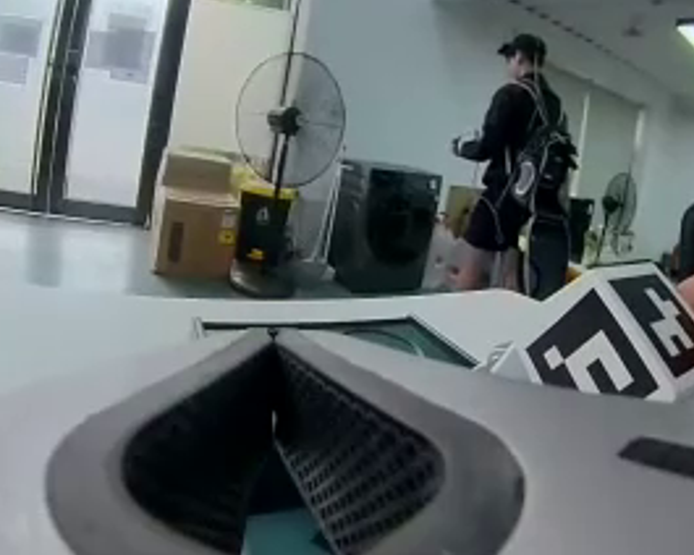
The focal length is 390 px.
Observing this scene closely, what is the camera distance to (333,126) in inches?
98.23

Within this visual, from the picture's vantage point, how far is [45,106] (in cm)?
222.7

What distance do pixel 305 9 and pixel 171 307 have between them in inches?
118.85

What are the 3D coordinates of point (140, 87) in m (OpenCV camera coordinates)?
(-1.580, -1.386, 2.500)

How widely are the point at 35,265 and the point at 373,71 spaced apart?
2.933 m

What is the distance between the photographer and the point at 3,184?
7.679 feet

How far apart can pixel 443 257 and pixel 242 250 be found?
1.555 meters

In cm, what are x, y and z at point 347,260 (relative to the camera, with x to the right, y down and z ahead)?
(0.2, -11.4, 281.8)

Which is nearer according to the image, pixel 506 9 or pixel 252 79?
pixel 252 79

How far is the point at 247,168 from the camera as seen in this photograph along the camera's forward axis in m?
3.058

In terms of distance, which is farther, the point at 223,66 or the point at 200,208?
the point at 223,66

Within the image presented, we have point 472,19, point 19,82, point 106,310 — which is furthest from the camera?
point 472,19

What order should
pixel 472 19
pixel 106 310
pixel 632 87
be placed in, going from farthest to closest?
1. pixel 632 87
2. pixel 472 19
3. pixel 106 310

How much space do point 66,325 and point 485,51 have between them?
13.865 ft

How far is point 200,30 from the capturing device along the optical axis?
2508 millimetres

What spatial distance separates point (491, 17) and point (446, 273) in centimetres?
259.8

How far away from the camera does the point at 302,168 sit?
2.537 meters

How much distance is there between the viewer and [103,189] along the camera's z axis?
272.1 cm

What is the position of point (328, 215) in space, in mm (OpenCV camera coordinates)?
(-130, -446, 2937)

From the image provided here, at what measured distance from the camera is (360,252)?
272.1 cm

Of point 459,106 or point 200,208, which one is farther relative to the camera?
point 459,106

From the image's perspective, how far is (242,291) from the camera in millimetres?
2464

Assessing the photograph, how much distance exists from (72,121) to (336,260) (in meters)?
2.287
